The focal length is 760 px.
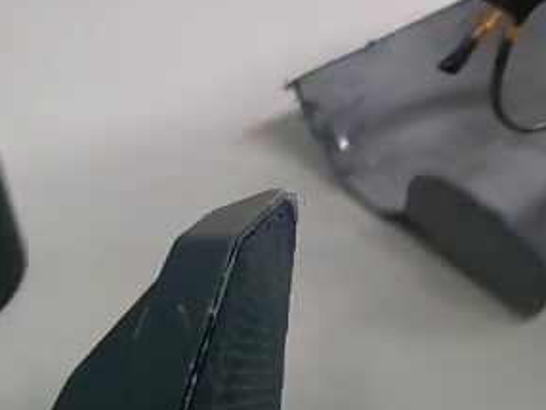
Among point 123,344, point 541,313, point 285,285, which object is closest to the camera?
point 123,344

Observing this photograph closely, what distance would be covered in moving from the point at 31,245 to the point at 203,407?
0.212 metres

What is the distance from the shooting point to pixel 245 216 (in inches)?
3.50

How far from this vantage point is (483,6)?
0.282 m

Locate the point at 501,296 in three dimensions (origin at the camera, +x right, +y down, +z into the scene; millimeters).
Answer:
(70, 29, 228)

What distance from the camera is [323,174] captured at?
277 millimetres

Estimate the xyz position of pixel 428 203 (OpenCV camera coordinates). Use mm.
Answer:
(50, 0, 239)

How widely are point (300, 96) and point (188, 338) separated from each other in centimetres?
20.2

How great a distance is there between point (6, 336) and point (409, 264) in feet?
0.400

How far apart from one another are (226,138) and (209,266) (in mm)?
224

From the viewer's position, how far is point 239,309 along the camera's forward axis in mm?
77

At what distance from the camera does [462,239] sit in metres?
0.233

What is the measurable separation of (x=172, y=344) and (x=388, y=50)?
0.219 meters

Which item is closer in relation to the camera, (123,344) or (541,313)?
(123,344)

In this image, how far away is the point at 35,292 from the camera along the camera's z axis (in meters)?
0.250

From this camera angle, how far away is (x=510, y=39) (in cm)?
27.9

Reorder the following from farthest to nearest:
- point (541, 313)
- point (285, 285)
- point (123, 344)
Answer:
point (541, 313) > point (285, 285) > point (123, 344)

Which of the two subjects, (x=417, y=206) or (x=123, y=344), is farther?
(x=417, y=206)

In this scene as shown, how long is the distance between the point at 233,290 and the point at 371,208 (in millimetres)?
190

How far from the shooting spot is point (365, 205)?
264mm

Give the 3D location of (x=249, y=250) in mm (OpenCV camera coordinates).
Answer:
(-2, 5, 82)

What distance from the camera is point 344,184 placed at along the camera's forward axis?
0.272 meters

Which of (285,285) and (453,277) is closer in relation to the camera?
(285,285)
